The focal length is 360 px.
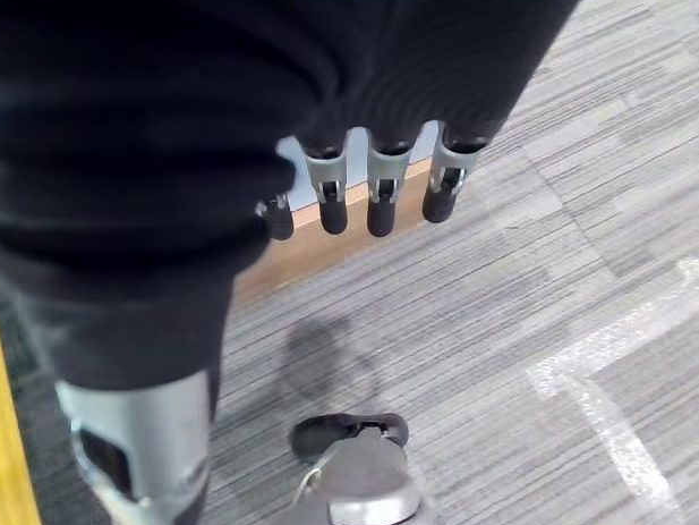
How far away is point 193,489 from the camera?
7.6 centimetres

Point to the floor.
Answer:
(548, 310)

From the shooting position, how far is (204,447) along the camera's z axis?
76 mm

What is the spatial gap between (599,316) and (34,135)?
2.362 feet

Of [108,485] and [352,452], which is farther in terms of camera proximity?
[352,452]

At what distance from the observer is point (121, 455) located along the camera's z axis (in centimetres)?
6.4

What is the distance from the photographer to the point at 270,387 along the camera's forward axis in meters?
0.546

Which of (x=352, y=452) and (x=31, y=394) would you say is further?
(x=31, y=394)

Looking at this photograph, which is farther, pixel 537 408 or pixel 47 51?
pixel 537 408

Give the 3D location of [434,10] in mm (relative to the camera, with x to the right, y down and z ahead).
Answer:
(14, -43, 65)

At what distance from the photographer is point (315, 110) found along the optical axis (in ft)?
0.239

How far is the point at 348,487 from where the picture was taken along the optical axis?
26.0 centimetres

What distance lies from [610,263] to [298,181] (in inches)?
21.71

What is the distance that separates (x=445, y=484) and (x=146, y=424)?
0.569 metres

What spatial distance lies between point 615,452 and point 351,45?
69.2 centimetres

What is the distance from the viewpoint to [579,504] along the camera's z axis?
511 millimetres

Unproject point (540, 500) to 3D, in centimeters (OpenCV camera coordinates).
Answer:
(27.3, 34.1, 51.2)

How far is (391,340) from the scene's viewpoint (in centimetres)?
58.5
